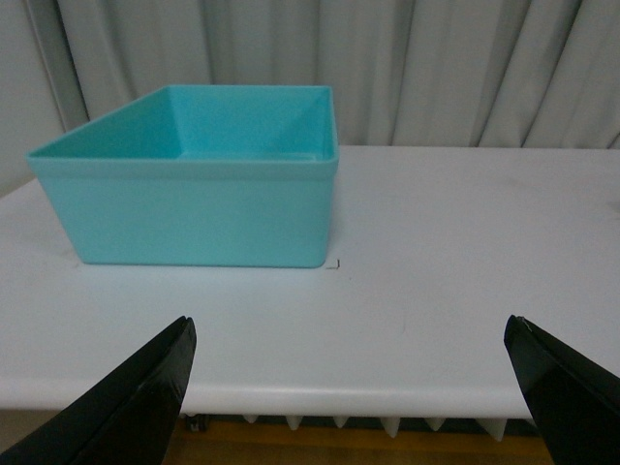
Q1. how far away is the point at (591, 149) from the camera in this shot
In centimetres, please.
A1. Roughly 65.7 cm

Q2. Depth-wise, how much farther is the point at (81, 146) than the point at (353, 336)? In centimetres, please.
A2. Roughly 6.2 cm

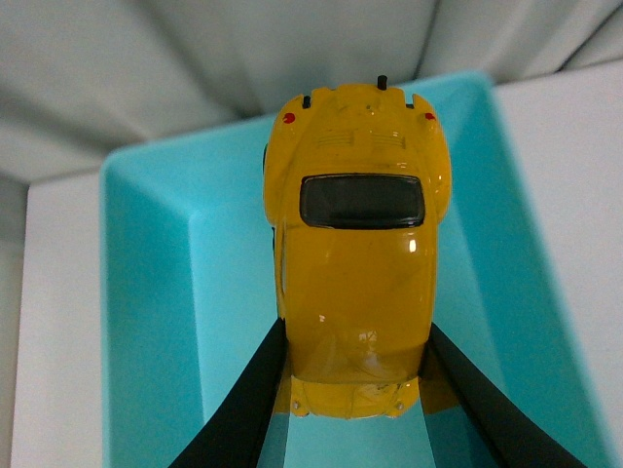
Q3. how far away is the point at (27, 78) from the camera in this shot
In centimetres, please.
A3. Roughly 21.9 cm

